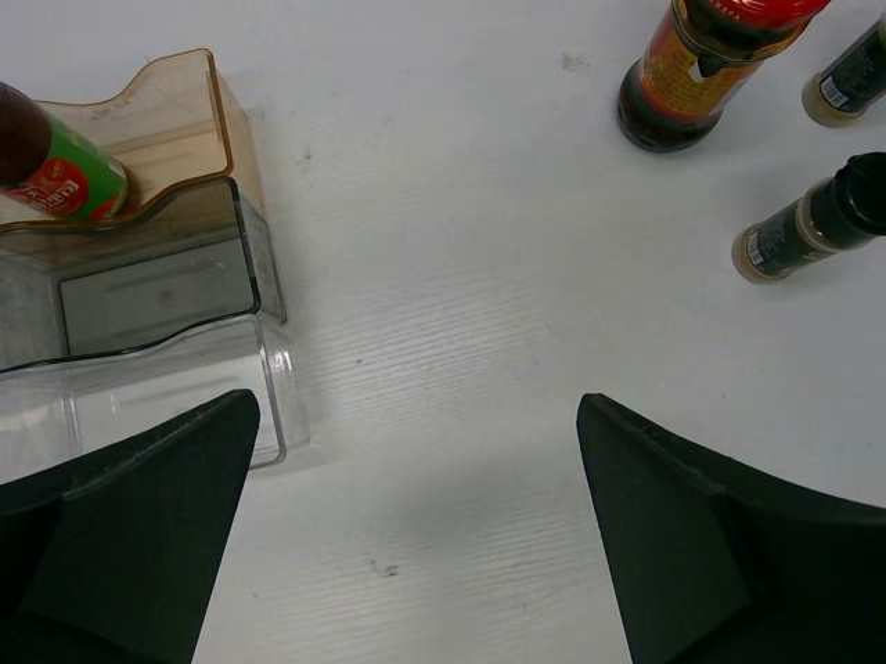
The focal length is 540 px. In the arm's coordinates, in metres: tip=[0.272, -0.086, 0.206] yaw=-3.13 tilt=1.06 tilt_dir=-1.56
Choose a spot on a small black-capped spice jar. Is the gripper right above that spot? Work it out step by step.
Small black-capped spice jar: pixel (838, 217)
Going straight down, the gripper lands at: (430, 421)
Error right in the image ≈ 0.194 m
Error up in the image ≈ 0.092 m
Image right, in the arm's axes = (cos(yaw), sin(yaw)) = (cos(-3.13), sin(-3.13)) = (-1.000, -0.012)
Image up, in the arm's axes = (-sin(yaw), cos(yaw)) = (0.012, -1.000)
Move = error right * image right + error up * image up = 0.194 * (-1.000, -0.012) + 0.092 * (0.012, -1.000) = (-0.193, -0.094) m
Goal = tip + move = (0.272, -0.086) + (-0.193, -0.094) = (0.079, -0.180) m
Length of the move = sqrt((-0.193)^2 + (-0.094)^2) = 0.215 m
Lined up (within 0.02 m)? 0.215 >= 0.02, so no
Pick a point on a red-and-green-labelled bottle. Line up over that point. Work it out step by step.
Red-and-green-labelled bottle: pixel (57, 173)
Going straight down, the gripper lands at: (430, 421)
Error right in the image ≈ -0.202 m
Error up in the image ≈ 0.128 m
Image right, in the arm's axes = (cos(yaw), sin(yaw)) = (cos(-3.13), sin(-3.13)) = (-1.000, -0.012)
Image up, in the arm's axes = (-sin(yaw), cos(yaw)) = (0.012, -1.000)
Move = error right * image right + error up * image up = -0.202 * (-1.000, -0.012) + 0.128 * (0.012, -1.000) = (0.204, -0.126) m
Goal = tip + move = (0.272, -0.086) + (0.204, -0.126) = (0.476, -0.212) m
Length of the move = sqrt(0.204^2 + (-0.126)^2) = 0.240 m
Lined up before moving (within 0.02 m)? 0.240 >= 0.02, so no
